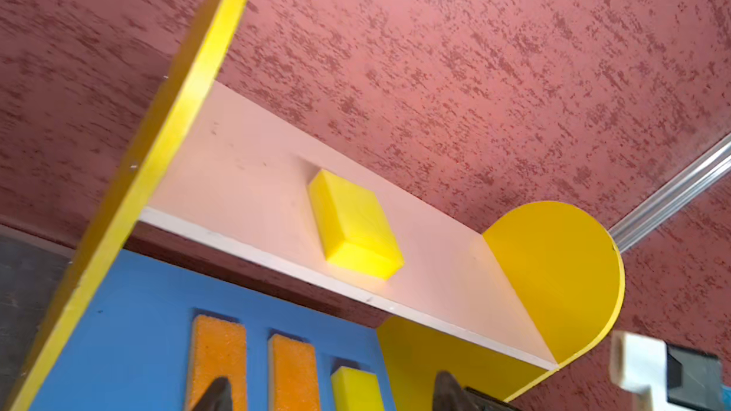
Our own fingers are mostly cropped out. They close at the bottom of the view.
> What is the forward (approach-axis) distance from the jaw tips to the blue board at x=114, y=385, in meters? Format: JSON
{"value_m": 0.22}
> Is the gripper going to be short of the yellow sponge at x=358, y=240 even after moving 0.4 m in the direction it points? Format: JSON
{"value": false}
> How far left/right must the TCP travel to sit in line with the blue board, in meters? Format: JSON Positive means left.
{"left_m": 0.22}
